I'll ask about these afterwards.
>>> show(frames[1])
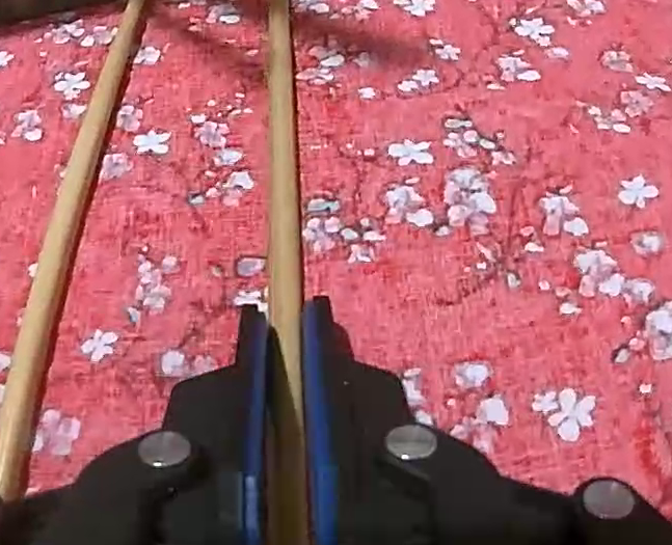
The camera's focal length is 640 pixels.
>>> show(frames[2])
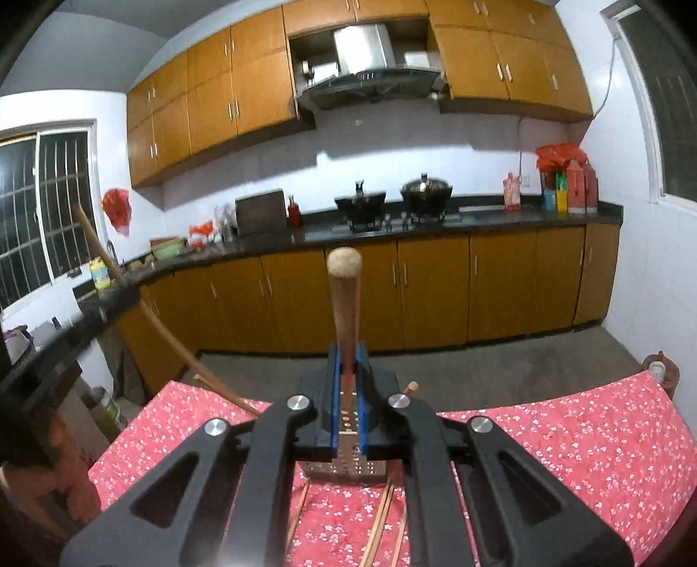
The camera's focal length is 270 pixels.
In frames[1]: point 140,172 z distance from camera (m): 0.16
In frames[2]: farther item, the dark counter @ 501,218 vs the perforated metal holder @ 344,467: dark counter
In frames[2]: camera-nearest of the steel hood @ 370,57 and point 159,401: point 159,401
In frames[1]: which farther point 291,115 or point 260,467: point 291,115
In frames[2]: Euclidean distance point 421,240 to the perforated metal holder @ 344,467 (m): 1.17
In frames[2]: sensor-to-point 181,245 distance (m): 2.01
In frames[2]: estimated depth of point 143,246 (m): 1.87
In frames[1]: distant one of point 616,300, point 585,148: point 585,148
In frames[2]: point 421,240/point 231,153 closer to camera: point 421,240
